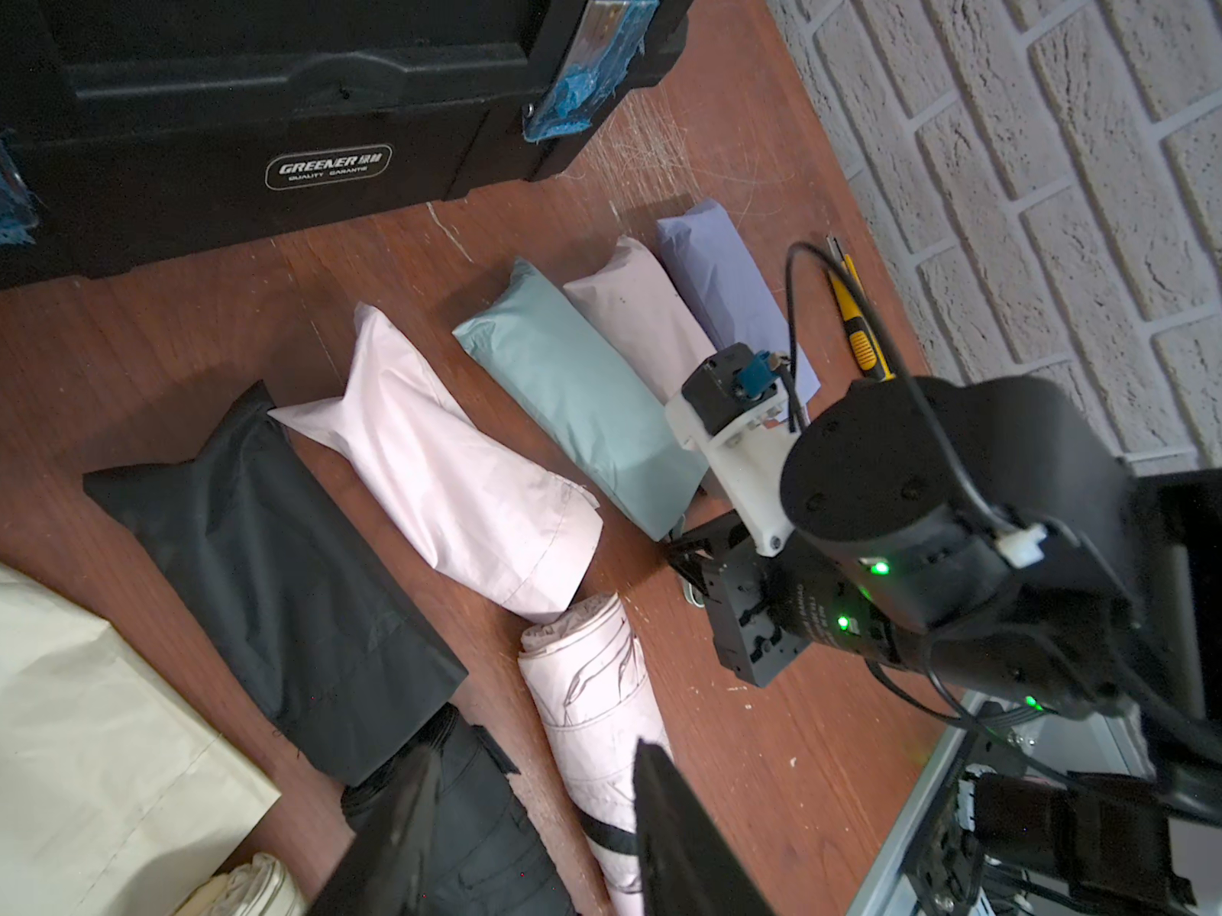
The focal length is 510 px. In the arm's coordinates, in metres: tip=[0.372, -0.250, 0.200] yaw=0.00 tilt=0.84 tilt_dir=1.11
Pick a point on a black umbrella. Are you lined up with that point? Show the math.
Black umbrella: pixel (477, 826)
Spot straight below the gripper: (388, 681)
Error right in the picture ≈ 0.042 m
Error up in the picture ≈ -0.058 m
Picture right, in the arm's axes = (cos(yaw), sin(yaw)) = (cos(0.00), sin(0.00)) = (1.000, 0.000)
Picture up, in the arm's axes = (-sin(yaw), cos(yaw)) = (0.000, 1.000)
Move = error right × picture right + error up × picture up = 0.042 × (1.000, 0.000) + (-0.058) × (0.000, 1.000) = (0.042, -0.058) m
Target = tip + move = (0.372, -0.250) + (0.042, -0.058) = (0.414, -0.308) m
Distance to move = √(0.042² + (-0.058)²) = 0.072 m
Lined up (within 0.02 m)? 0.072 ≥ 0.02, so no
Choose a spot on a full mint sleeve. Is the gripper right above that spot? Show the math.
Full mint sleeve: pixel (571, 396)
Spot straight below the gripper: (388, 681)
Error right in the picture ≈ 0.094 m
Error up in the picture ≈ 0.142 m
Picture right, in the arm's axes = (cos(yaw), sin(yaw)) = (cos(0.00), sin(0.00)) = (1.000, 0.000)
Picture up, in the arm's axes = (-sin(yaw), cos(yaw)) = (0.000, 1.000)
Move = error right × picture right + error up × picture up = 0.094 × (1.000, 0.000) + 0.142 × (0.000, 1.000) = (0.094, 0.142) m
Target = tip + move = (0.372, -0.250) + (0.094, 0.142) = (0.466, -0.108) m
Distance to move = √(0.094² + 0.142²) = 0.170 m
Lined up (within 0.02 m)? 0.170 ≥ 0.02, so no
